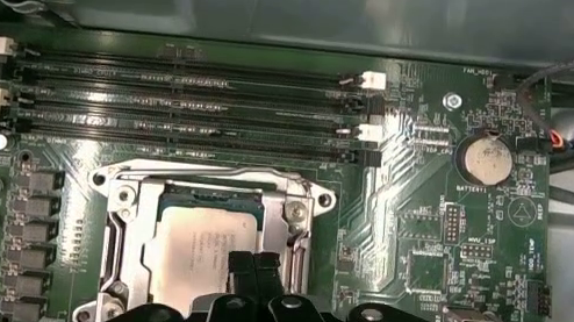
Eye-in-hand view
Q: What's the straight distance from the round coin battery at (x=485, y=158) over to the cpu cover at (x=209, y=188)? No need to be exact.
A: 5 in
Q: teleop here, will the round coin battery at (x=485, y=158) fit between the pads at 0.4 in open? Answer yes or no.
A: no
Q: From where this photo was taken, how far away is the green motherboard at (x=413, y=258)? No need to be exact.
A: 8 in
